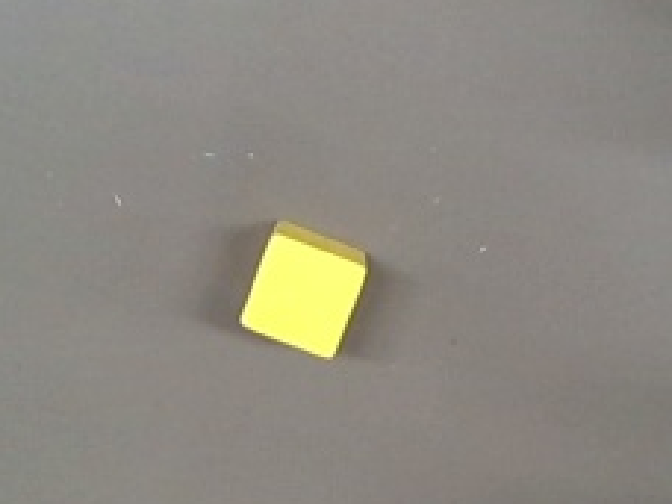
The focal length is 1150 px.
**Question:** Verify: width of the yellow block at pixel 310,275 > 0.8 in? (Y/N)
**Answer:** Y

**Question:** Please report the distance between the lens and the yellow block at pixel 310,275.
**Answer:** About 55.5 cm from the camera.

